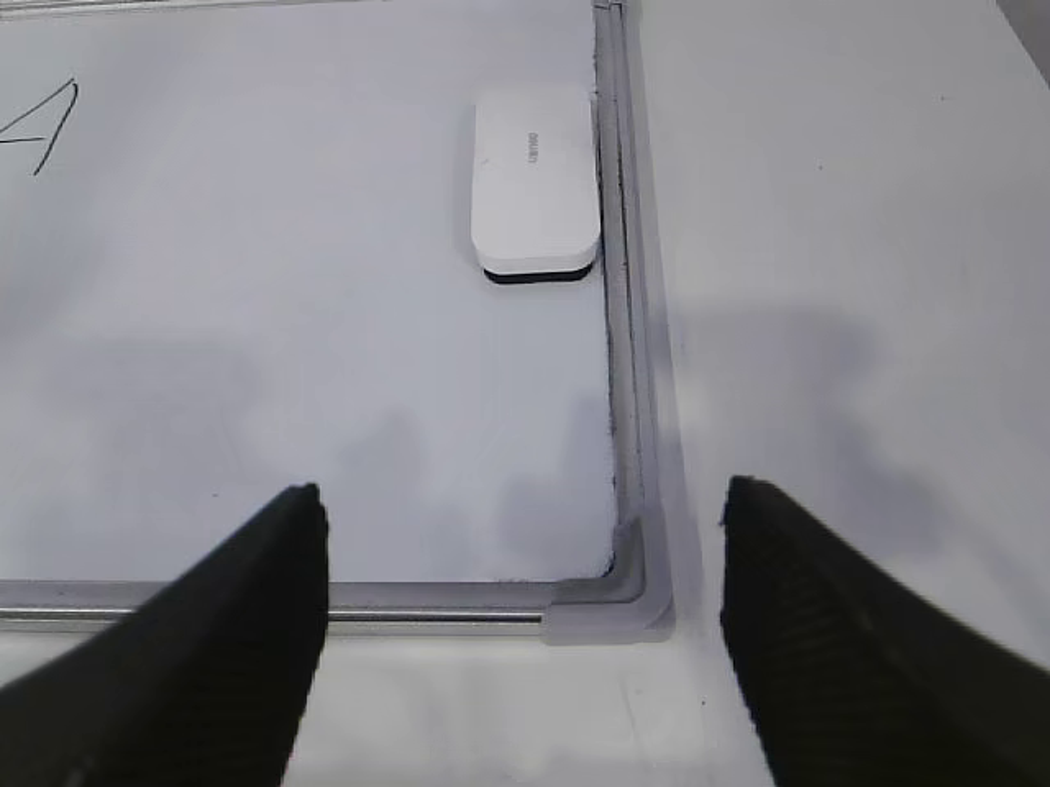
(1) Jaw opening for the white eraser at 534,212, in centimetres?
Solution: Approx. 6 cm.
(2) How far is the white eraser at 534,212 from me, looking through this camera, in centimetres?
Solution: Approx. 39 cm.
